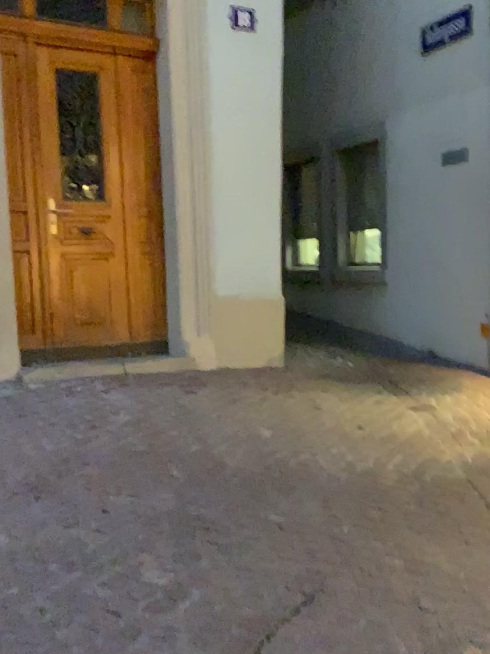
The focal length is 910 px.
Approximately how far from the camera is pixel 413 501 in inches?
150

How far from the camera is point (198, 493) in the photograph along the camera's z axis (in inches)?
149

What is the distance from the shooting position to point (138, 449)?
430 centimetres

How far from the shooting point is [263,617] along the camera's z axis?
2.71 metres

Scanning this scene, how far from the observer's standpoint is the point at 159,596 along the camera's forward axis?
2.82m

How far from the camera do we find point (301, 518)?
356 cm

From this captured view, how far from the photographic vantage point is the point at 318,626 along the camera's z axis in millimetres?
2667
